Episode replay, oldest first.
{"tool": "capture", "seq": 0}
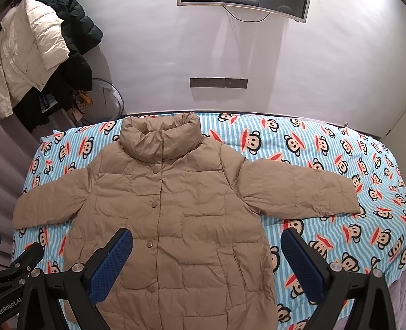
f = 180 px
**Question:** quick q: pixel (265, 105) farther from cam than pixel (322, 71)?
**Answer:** Yes

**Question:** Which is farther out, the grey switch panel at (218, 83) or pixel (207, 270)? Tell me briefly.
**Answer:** The grey switch panel at (218, 83), by depth.

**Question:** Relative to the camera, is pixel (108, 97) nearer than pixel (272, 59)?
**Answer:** No

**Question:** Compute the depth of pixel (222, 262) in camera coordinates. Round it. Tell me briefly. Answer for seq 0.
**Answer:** 35 cm, roughly.

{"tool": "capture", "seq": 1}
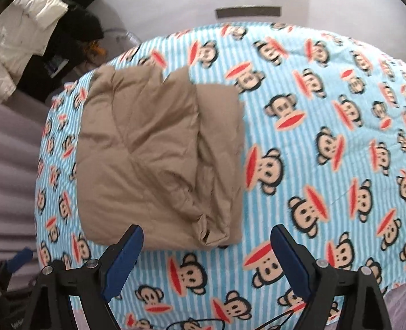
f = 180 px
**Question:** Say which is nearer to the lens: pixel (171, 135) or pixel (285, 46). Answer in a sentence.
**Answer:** The closer one is pixel (171, 135).

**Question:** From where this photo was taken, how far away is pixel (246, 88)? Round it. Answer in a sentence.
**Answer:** It's about 33 cm away.

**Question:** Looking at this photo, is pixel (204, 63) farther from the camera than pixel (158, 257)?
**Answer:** Yes

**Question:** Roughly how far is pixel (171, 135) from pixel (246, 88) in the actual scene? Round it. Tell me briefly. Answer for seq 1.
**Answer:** 21 cm

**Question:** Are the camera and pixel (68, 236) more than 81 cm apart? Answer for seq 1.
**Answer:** No

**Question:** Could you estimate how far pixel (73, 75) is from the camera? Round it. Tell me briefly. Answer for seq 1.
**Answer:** 86 cm, roughly.

